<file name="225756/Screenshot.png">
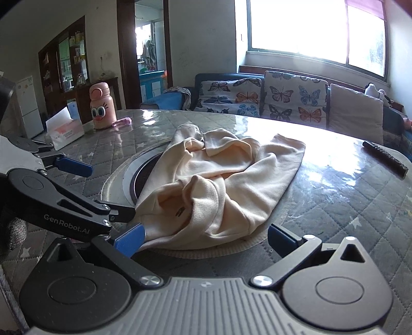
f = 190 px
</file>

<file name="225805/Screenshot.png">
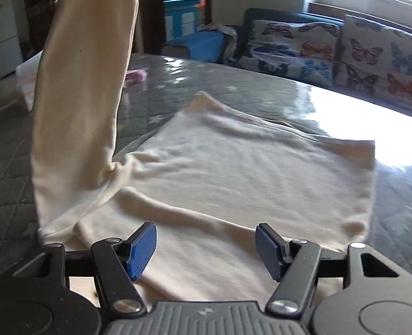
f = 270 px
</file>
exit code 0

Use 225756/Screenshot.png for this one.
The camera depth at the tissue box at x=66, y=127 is 450 mm.
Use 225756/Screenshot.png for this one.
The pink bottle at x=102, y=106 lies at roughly 504 mm from the camera.
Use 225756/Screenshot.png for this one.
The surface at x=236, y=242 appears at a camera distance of 200 mm.
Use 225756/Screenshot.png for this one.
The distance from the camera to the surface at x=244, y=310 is 43 mm.
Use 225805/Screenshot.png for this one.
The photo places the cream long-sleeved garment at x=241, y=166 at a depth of 302 mm.
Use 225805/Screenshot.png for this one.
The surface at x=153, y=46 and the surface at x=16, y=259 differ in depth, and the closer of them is the surface at x=16, y=259.
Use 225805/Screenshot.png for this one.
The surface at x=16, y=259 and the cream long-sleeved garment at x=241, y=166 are 261 mm apart.
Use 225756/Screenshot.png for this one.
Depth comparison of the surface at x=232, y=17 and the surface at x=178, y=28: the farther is the surface at x=178, y=28.
